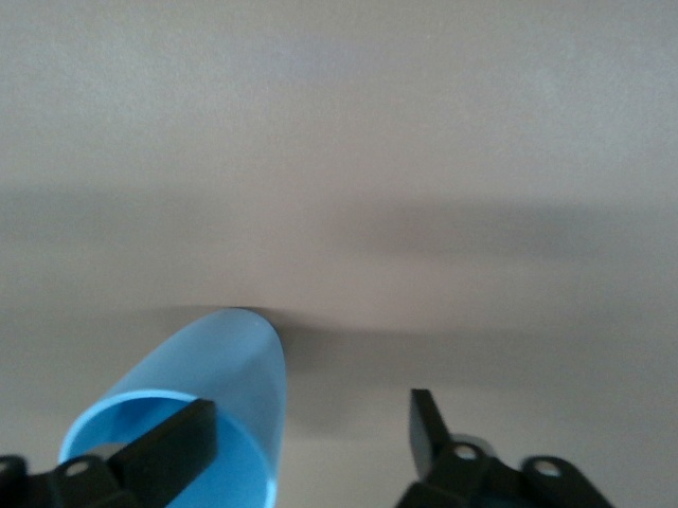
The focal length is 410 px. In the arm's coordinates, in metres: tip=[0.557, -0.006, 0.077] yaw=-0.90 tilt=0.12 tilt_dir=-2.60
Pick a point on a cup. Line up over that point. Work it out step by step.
Cup: at (238, 361)
Going straight down, the gripper lands at: (324, 326)
Error right in the picture ≈ -0.033 m
Error up in the picture ≈ 0.012 m (measured parallel to the ground, though from here the point appears below the landing spot)
Picture right, in the arm's axes = (cos(yaw), sin(yaw)) = (cos(-0.90), sin(-0.90)) = (0.622, -0.783)
Picture up, in the arm's axes = (-sin(yaw), cos(yaw)) = (0.783, 0.622)
Move = error right × picture right + error up × picture up = -0.033 × (0.622, -0.783) + 0.012 × (0.783, 0.622) = (-0.011, 0.033) m
Goal = tip + move = (0.557, -0.006) + (-0.011, 0.033) = (0.546, 0.027) m
Length of the move = √((-0.011)² + 0.033²) = 0.035 m
Already lined up (within 0.02 m)? 0.035 ≥ 0.02, so no
